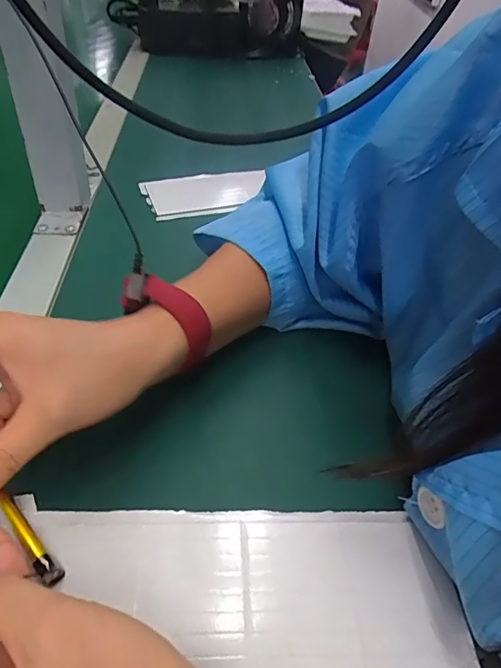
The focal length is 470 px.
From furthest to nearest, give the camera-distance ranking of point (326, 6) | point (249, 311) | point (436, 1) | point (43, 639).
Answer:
point (436, 1), point (326, 6), point (249, 311), point (43, 639)

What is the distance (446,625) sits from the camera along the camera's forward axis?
0.216 metres

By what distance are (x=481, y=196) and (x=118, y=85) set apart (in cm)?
78.2

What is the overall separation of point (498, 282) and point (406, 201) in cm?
6.1

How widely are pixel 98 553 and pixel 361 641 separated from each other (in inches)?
4.86

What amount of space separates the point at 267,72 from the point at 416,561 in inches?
32.02

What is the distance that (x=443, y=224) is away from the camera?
0.805 ft

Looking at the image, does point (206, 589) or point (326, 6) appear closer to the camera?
point (206, 589)

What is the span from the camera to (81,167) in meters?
0.493

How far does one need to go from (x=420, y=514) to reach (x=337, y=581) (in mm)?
51

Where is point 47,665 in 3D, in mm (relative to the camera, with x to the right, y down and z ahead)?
(-60, 97, 136)

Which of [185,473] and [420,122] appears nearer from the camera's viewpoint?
[420,122]

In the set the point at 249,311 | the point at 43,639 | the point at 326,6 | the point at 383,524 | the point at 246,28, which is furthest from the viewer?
the point at 326,6

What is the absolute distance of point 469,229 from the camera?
9.33 inches

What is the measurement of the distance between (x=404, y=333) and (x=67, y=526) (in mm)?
220

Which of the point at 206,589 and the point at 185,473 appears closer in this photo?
the point at 206,589

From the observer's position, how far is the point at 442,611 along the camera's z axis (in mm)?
219

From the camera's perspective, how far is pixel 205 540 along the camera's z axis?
230 mm

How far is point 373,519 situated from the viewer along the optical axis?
0.818 ft

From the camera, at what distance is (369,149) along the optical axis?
24.8 centimetres

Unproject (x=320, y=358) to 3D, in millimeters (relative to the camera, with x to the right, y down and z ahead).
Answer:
(49, 17, 338)

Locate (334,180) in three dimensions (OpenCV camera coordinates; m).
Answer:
(0.049, -0.091, 0.282)

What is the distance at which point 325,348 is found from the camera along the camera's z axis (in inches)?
13.49
